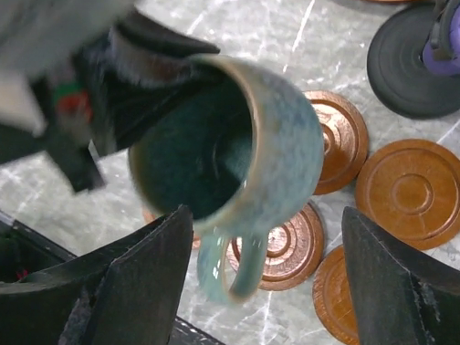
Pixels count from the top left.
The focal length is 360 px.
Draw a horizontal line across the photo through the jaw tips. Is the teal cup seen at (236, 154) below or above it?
above

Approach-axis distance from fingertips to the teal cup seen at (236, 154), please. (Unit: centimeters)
8.3

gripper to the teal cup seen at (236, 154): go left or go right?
left

